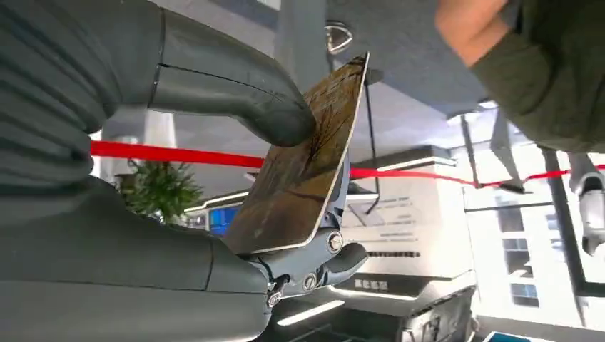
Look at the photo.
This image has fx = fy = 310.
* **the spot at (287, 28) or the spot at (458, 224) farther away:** the spot at (458, 224)
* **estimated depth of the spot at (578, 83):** 0.5m
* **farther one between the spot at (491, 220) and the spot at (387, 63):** the spot at (491, 220)
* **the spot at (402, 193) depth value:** 5.4m
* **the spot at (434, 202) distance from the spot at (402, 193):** 0.6m
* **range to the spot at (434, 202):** 5.0m
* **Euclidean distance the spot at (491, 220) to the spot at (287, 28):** 5.1m
